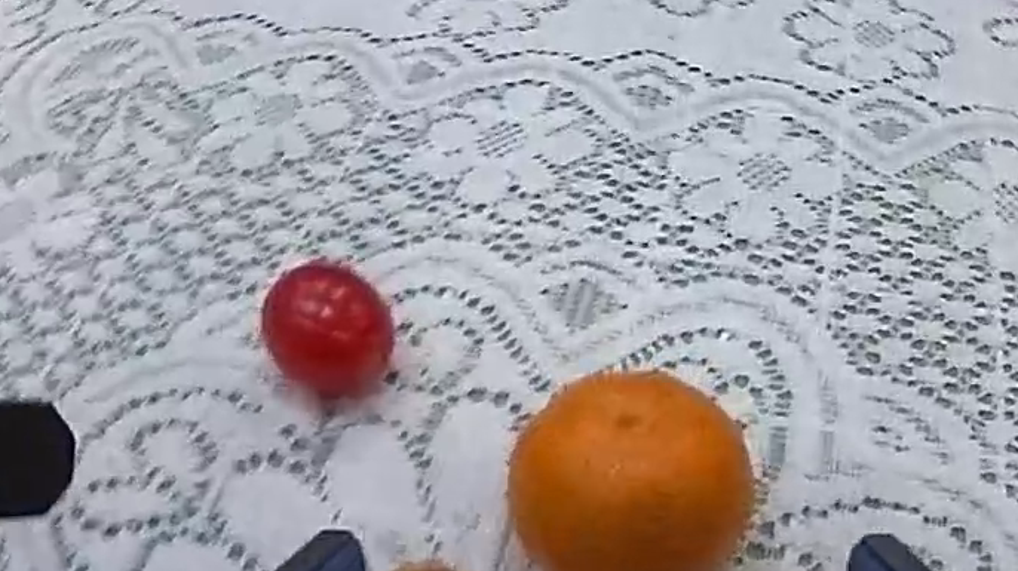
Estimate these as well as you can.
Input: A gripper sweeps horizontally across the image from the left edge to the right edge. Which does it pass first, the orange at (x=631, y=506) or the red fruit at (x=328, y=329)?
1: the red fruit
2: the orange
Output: 1
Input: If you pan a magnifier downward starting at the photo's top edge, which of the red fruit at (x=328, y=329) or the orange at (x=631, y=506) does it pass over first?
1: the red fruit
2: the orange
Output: 1
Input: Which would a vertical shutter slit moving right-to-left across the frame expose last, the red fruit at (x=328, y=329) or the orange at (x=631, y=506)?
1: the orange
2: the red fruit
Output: 2
